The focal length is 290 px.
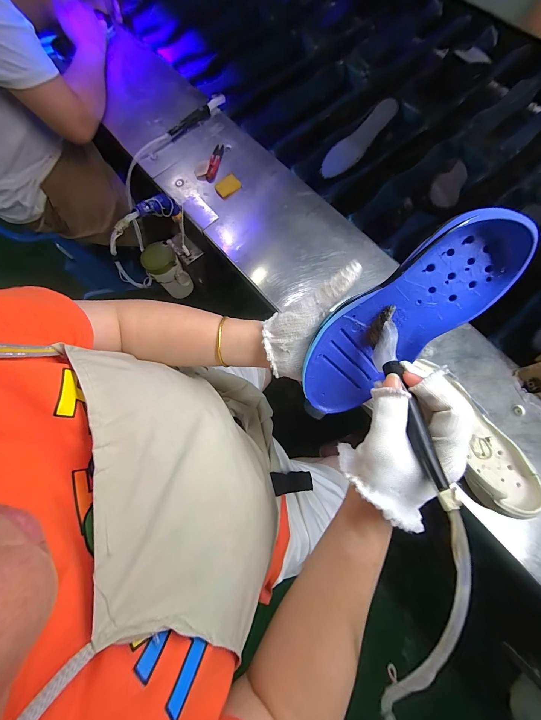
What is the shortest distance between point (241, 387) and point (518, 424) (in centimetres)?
45.4

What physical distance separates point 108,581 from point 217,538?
73 millimetres

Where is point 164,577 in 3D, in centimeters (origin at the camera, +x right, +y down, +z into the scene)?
(-6.3, 12.8, 17.5)

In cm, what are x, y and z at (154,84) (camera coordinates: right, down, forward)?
(-30.6, -72.9, 72.5)

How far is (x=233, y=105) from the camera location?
76.1 cm

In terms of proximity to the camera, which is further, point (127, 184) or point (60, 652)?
point (127, 184)

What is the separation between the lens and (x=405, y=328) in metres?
0.271

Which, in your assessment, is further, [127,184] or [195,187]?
[127,184]

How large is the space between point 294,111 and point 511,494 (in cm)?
96.4

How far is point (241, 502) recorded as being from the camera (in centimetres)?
24.5

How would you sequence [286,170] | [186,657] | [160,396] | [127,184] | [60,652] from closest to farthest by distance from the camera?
[60,652]
[186,657]
[160,396]
[286,170]
[127,184]

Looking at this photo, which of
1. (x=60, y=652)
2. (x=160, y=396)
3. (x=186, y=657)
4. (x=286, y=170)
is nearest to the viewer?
(x=60, y=652)

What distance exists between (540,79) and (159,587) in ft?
4.253

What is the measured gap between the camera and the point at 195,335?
33.1cm

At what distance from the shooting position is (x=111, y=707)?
138 millimetres

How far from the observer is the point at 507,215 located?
0.209 m

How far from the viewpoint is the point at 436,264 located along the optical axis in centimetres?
24.3

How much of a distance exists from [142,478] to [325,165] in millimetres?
752

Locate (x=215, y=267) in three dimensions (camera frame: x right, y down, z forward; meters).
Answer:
(-0.137, -0.234, 0.705)

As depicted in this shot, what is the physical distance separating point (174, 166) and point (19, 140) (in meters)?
0.385

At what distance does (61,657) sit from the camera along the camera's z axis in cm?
13.4

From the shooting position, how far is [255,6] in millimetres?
805

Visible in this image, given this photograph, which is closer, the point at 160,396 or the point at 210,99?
the point at 160,396
